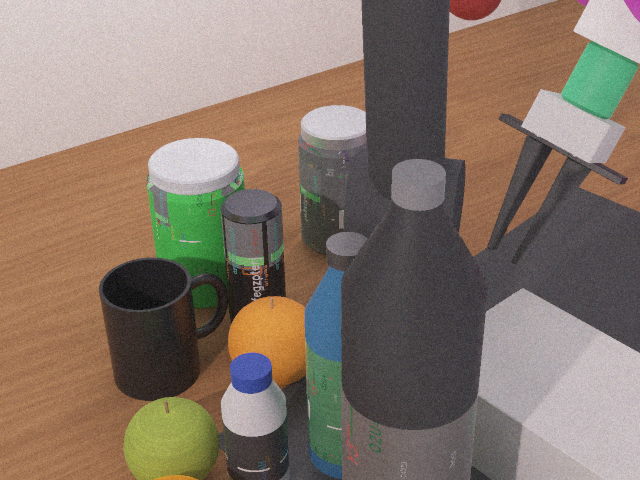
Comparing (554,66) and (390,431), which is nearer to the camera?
(390,431)

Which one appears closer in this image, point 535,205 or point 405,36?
point 405,36

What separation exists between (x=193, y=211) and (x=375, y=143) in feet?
0.631

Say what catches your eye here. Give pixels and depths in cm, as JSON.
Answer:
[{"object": "mug", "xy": [158, 334], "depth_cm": 83.6}, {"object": "bottle", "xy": [411, 339], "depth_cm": 58.4}]

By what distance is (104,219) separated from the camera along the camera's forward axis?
3.647 feet

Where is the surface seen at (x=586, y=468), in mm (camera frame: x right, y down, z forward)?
(183, 157, 704)

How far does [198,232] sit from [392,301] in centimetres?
37.5

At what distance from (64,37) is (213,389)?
0.504m

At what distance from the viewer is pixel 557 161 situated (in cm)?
119.9

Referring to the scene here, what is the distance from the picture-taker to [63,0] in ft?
3.780

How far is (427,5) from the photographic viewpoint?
0.714 meters

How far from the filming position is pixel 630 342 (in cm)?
92.6

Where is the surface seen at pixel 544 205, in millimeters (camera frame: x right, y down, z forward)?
(185, -28, 845)

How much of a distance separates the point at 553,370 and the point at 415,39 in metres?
0.273

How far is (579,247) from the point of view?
1.052m

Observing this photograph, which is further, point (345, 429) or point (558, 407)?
point (558, 407)

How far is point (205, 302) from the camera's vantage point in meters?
0.967

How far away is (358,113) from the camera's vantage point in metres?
1.007
